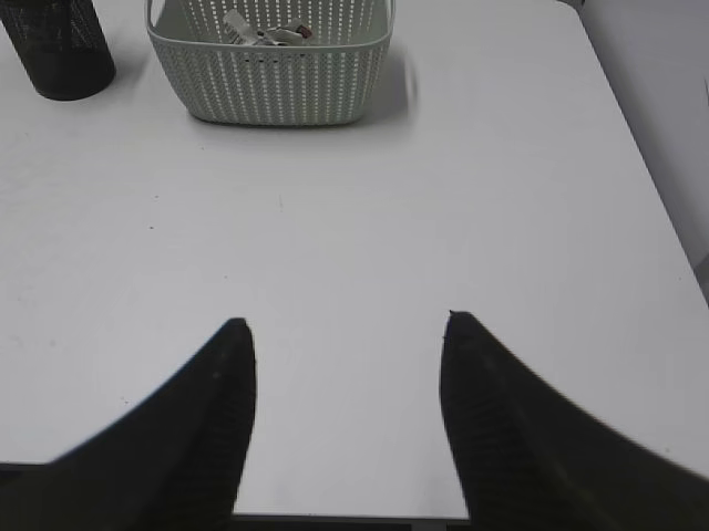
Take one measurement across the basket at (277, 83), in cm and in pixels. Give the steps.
Real span ≈ 18.4 cm
Opposite edges: (161, 63), (382, 63)
Apparent span = 382 - 161 = 221 px
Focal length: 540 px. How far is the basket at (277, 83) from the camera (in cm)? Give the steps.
Distance from the camera = focal length * real span / apparent span = 540 * 18.4 / 221 = 45.0 cm
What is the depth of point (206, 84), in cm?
45.8
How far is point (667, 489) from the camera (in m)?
0.06
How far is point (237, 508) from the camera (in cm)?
30.5
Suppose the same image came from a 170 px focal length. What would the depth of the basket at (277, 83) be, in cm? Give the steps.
Distance from the camera = focal length * real span / apparent span = 170 * 18.4 / 221 = 14.2 cm
